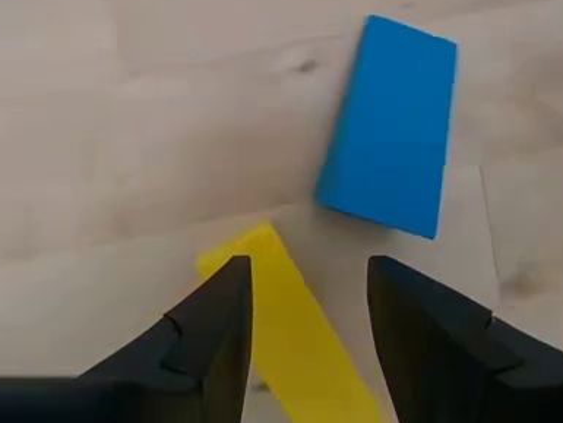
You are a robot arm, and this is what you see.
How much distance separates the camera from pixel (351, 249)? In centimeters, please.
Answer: 15.0 centimeters.
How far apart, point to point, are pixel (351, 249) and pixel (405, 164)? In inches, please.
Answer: 1.3 inches.
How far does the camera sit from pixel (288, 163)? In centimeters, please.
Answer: 14.5 centimeters.
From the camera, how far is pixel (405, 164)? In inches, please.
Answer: 5.2 inches.
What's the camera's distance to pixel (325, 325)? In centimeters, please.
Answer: 13.5 centimeters.
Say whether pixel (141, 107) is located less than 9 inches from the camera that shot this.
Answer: Yes.
